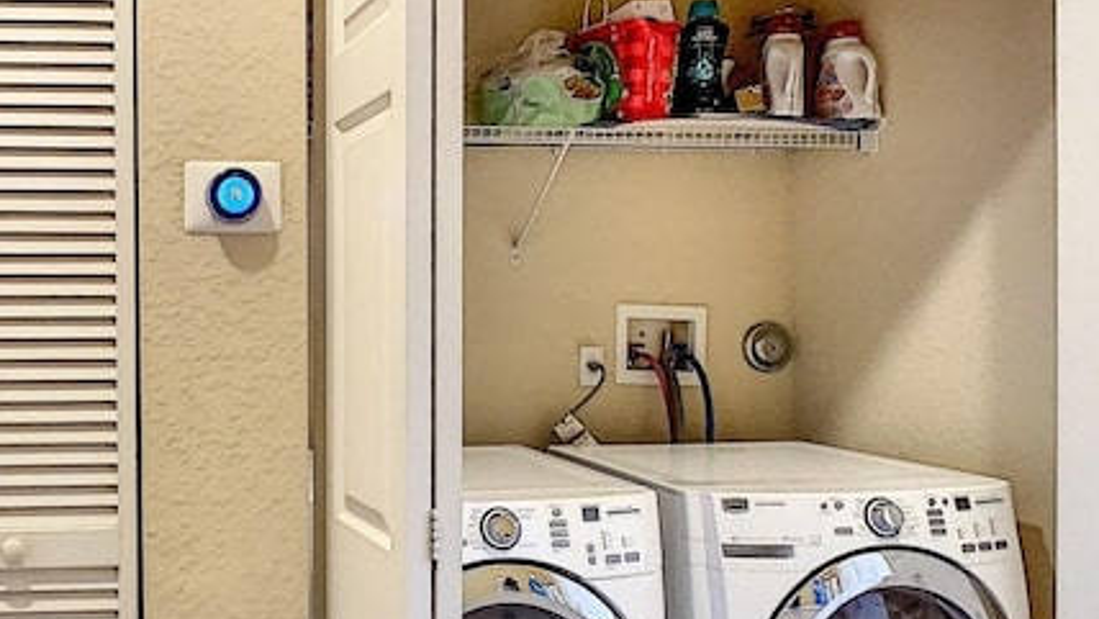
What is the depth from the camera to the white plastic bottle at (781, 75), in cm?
297.3
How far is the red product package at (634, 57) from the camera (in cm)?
285.2
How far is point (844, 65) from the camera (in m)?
2.96
